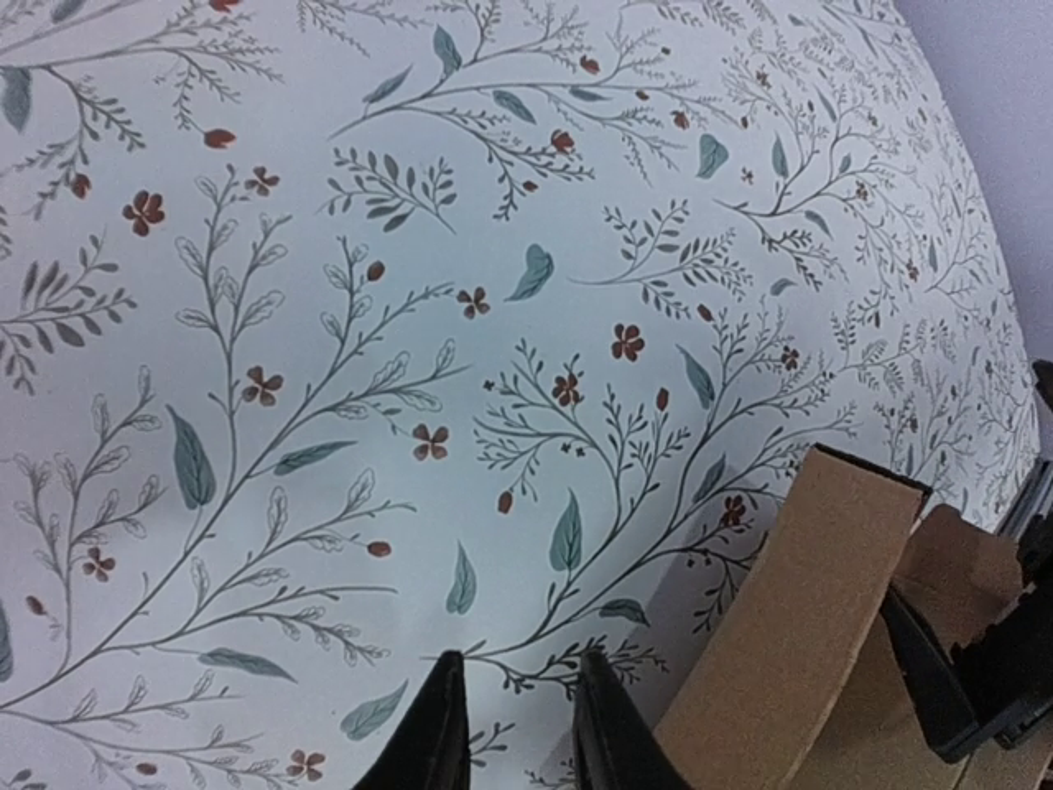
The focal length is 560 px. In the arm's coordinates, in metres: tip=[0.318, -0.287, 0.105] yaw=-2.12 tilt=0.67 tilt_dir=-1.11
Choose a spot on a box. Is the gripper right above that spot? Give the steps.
Box: pixel (795, 700)
Where the gripper would land: (523, 677)
Error right in the picture ~ 0.101 m
Error up in the picture ~ -0.039 m
Picture right, in the arm's axes = (cos(yaw), sin(yaw)) = (cos(-2.12), sin(-2.12)) = (-0.522, -0.853)
Picture up, in the arm's axes = (-sin(yaw), cos(yaw)) = (0.853, -0.522)
Move = error right * picture right + error up * picture up = 0.101 * (-0.522, -0.853) + (-0.039) * (0.853, -0.522) = (-0.086, -0.066) m
Goal = tip + move = (0.318, -0.287) + (-0.086, -0.066) = (0.232, -0.353) m
Length of the move = sqrt((-0.086)**2 + (-0.066)**2) = 0.108 m
Lined up (within 0.02 m)? 0.108 >= 0.02, so no
